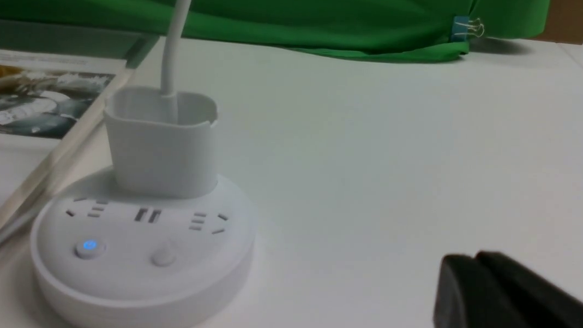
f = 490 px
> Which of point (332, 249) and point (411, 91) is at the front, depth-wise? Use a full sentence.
Of point (332, 249) and point (411, 91), the lower depth value goes to point (332, 249).
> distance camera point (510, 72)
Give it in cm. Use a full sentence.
Relative to the camera, point (510, 72) sits at a depth of 62.8cm.
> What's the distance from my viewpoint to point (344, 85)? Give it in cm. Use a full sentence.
The depth of point (344, 85) is 55.3cm.
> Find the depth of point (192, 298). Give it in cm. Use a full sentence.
The depth at point (192, 298) is 27.3cm.
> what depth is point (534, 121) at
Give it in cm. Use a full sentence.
Point (534, 121) appears at a camera distance of 53.0cm.
